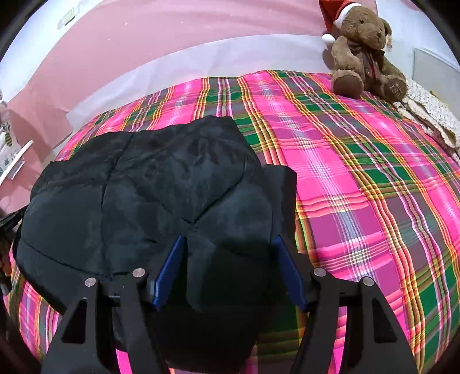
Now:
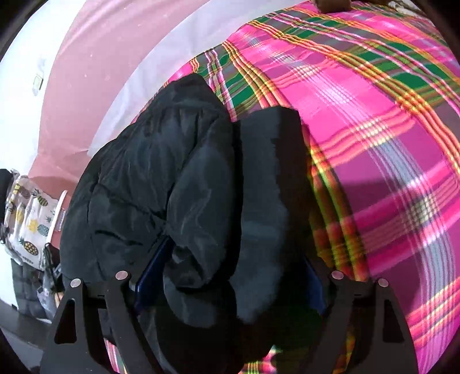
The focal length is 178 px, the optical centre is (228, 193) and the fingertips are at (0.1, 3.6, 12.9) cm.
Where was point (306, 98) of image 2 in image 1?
[299, 165]
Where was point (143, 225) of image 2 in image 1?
[168, 224]
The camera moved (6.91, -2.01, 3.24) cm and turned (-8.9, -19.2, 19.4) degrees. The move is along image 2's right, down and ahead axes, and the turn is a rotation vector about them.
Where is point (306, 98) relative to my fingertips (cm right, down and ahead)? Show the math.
In image 1: (299, 165)
Lens distortion: too large to triangulate
Depth by eye ~ 15.4 cm
Right of the camera ~ 8.2 cm
Down from the camera ~ -10.0 cm
Offset = (right, down, depth) - fingertips = (8.2, -10.0, 15.4) - (0.1, 3.6, 12.9) = (8.1, -13.6, 2.5) cm
Between the fingers? no
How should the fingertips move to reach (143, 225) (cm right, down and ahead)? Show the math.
In image 1: (168, 224)
Lens distortion: small
With the camera's turn undone = (168, 224) rotated by (8.9, 19.2, -19.4) degrees = (237, 203)
Parallax in x = 237 - 143 = 94 px
Pixels from centre = 237 - 228 = 9 px
Depth = (focal length * move right - pixels from centre * move ahead) / parallax = (178 * 6.91 - 9 * 3.24) / 94 = (1229.98 - 29.16) / 94 = 1200.82 / 94 = 12.8 cm
Right of the camera ~ -6.7 cm
Down from the camera ~ 2.5 cm
Offset = (right, down, depth) - fingertips = (-6.7, 2.5, 12.8) - (0.1, 3.6, 12.9) = (-6.8, -1.1, -0.1) cm
Between the fingers? no
